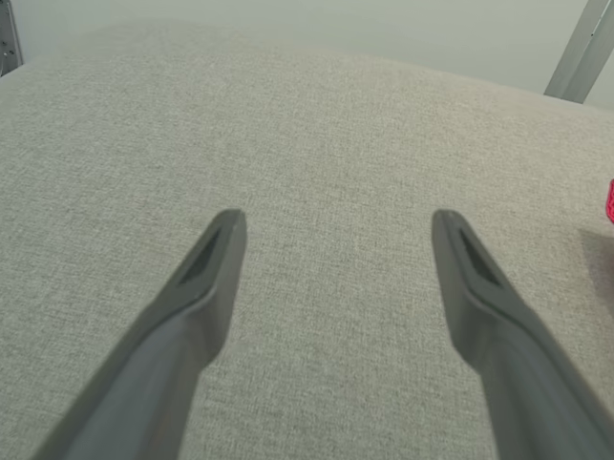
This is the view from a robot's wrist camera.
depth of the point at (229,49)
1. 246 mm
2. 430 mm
2
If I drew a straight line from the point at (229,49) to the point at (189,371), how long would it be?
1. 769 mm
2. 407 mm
2
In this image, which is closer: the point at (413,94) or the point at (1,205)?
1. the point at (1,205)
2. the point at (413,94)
1
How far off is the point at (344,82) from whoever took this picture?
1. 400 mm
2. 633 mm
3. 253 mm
1
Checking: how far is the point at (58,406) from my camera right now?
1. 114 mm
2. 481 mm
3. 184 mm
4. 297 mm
3
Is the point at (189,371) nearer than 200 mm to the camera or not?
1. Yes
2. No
1
